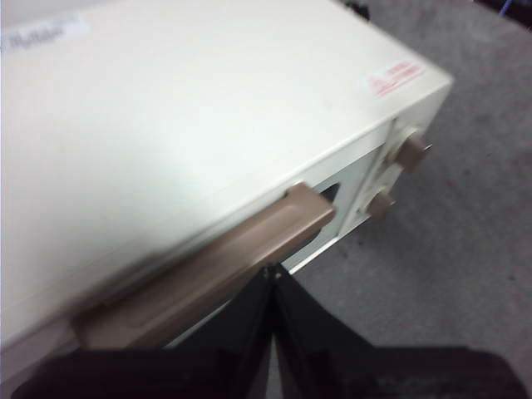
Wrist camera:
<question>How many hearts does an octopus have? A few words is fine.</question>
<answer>Three hearts</answer>
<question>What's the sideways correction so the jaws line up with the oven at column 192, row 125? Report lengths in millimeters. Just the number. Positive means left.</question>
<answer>48</answer>
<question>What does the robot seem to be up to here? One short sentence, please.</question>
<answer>It seems to be reaching for the brown handle on the white appliance, probably to open its door.</answer>
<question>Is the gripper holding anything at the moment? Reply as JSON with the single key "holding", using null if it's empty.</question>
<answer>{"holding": null}</answer>
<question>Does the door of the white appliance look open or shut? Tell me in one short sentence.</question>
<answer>The door looks shut.</answer>
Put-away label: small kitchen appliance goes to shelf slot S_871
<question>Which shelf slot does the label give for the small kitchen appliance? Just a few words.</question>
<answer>Slot S_871</answer>
